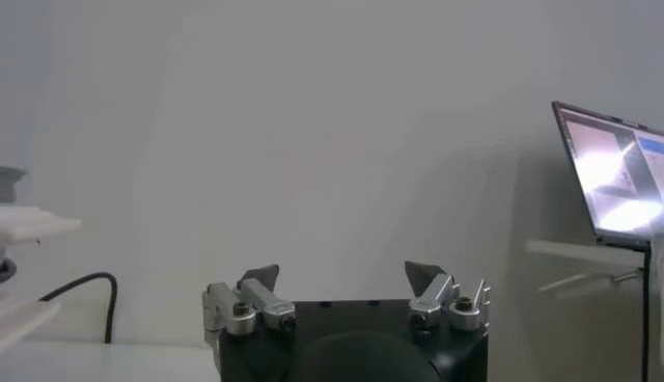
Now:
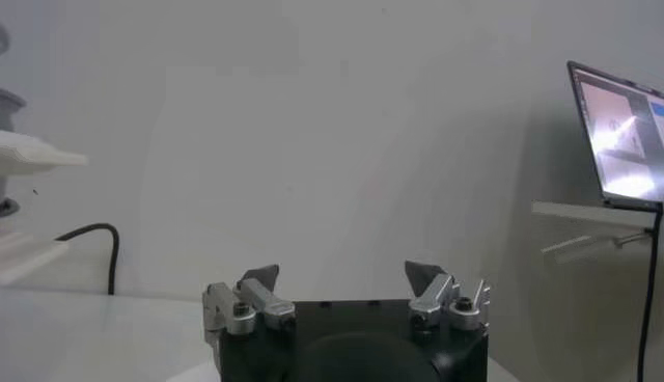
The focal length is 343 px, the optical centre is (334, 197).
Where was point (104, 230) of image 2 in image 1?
[102, 279]
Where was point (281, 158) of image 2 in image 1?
[277, 202]
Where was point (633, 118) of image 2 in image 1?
[621, 154]
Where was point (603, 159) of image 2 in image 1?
[593, 195]
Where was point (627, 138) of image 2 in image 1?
[616, 174]
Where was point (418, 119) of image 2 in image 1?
[410, 161]
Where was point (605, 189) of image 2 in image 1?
[597, 225]
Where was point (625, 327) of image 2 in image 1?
[637, 366]
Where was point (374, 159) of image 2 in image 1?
[368, 201]
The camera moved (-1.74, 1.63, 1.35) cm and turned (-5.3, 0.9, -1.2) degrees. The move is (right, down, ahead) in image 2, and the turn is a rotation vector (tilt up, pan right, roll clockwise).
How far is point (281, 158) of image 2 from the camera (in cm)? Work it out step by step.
In image 1: (277, 202)
Lens distortion: small
With the camera's turn undone = (277, 202) rotated by (5.3, -0.9, 1.2) degrees = (271, 169)
Shift in y = 169 - 158 = 11 px
Pixels from centre = 169 - 197 = -28 px
Depth = (focal length × move down - pixels from centre × move ahead) / shift = (343 × 1.63 - (-28) × 1.35) / 11 = (559.09 - (-37.8)) / 11 = 596.89 / 11 = 54.3 cm
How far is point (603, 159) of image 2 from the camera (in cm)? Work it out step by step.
In image 1: (593, 195)
Lens distortion: small
With the camera's turn undone = (593, 195) rotated by (5.3, -0.9, 1.2) degrees = (586, 169)
Shift in x = 586 - 603 = -17 px
Pixels from centre = 586 - 334 = 252 px
Depth = (focal length × move right - pixels from centre × move ahead) / shift = (343 × (-1.74) - 252 × 1.35) / (-17) = (-596.82 - 340.2) / (-17) = -937.02 / (-17) = 55.1 cm
